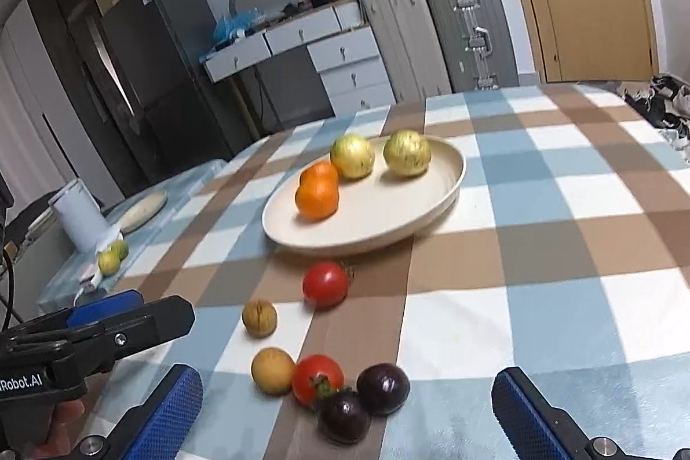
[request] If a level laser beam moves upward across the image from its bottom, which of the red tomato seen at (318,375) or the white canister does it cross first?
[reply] The red tomato.
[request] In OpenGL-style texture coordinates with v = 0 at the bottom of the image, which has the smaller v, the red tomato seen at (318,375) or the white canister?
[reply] The red tomato.
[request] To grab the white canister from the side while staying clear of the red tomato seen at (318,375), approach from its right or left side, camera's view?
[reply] Left.
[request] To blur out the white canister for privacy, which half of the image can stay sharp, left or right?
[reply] Right.
